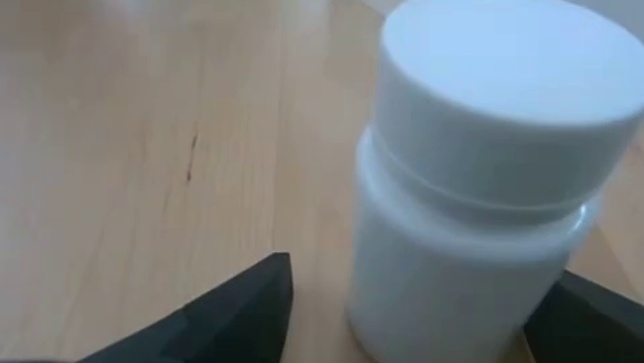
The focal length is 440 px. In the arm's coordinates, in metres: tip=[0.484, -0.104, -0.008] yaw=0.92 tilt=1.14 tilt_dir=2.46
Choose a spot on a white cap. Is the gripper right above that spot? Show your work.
White cap: at (519, 78)
Where the gripper would land: (406, 284)
Offset right in the picture ≈ 0.003 m
Offset up in the picture ≈ -0.019 m, ignoring height (the point only appears above the landing spot because of the viewpoint)
Picture right, in the arm's axes = (cos(yaw), sin(yaw)) = (cos(0.92), sin(0.92)) = (0.606, 0.796)
Picture up, in the arm's axes = (-sin(yaw), cos(yaw)) = (-0.796, 0.606)
Move = offset right · picture right + offset up · picture up = 0.003 · (0.606, 0.796) + (-0.019) · (-0.796, 0.606) = (0.017, -0.009) m
Goal = tip + move = (0.484, -0.104) + (0.017, -0.009) = (0.501, -0.113) m
Length of the move = √(0.017² + (-0.009)²) = 0.019 m
Lined up (within 0.02 m)? 0.019 < 0.02, so yes
